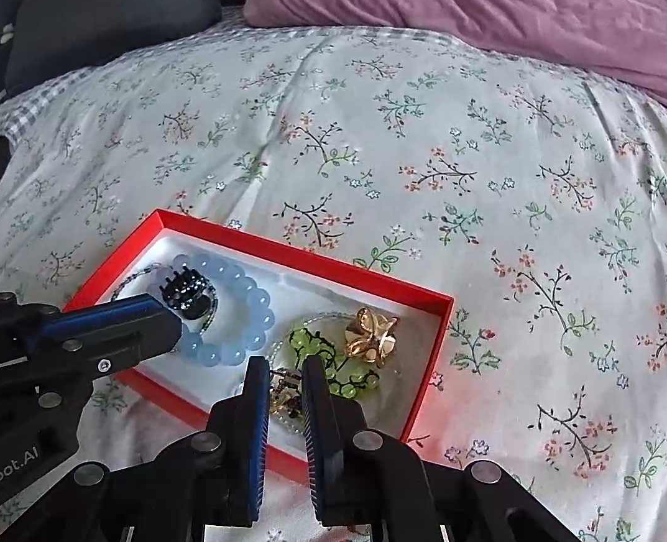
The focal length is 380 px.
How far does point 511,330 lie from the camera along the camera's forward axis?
20.6cm

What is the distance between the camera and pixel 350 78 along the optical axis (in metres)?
0.341

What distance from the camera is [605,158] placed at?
266mm

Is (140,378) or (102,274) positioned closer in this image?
(140,378)

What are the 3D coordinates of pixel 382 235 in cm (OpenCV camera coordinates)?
(3.3, -2.3, 25.4)

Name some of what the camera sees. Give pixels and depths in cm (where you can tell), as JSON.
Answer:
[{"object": "blue bead bracelet", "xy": [245, 299]}, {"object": "red jewelry box", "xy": [435, 330]}, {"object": "gold flower ornament", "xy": [373, 334], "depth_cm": 16.5}]

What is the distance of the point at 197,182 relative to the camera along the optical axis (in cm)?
29.8

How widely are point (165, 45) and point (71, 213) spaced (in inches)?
20.40

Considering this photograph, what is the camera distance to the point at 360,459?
77 mm

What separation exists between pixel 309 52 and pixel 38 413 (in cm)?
42.6

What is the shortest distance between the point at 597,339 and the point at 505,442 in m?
0.093

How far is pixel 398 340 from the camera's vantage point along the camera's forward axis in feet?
0.561

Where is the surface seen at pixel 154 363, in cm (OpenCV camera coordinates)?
(-8.5, 4.5, 16.5)

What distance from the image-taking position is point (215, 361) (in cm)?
16.7

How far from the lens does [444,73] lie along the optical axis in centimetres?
33.5

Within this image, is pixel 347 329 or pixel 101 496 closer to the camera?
pixel 101 496

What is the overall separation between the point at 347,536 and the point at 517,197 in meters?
0.251

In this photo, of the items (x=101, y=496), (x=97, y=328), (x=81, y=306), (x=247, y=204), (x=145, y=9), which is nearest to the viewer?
(x=101, y=496)
